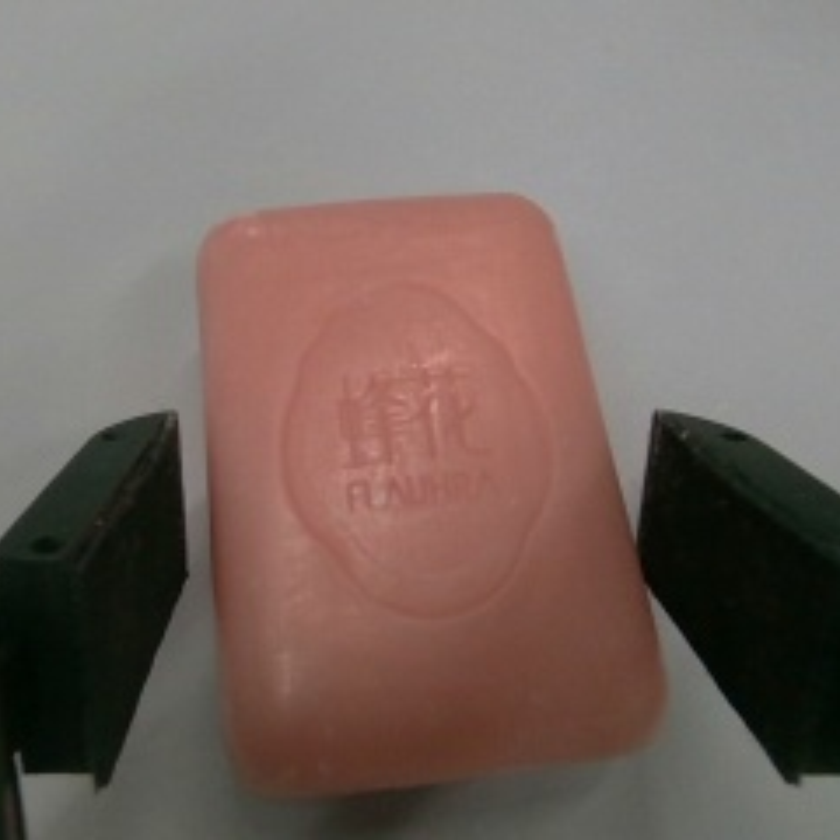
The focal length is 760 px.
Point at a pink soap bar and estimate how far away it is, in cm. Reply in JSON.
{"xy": [439, 638], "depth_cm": 8.6}
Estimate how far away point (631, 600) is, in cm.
8.4
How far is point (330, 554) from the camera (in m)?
0.089
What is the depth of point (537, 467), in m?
0.093
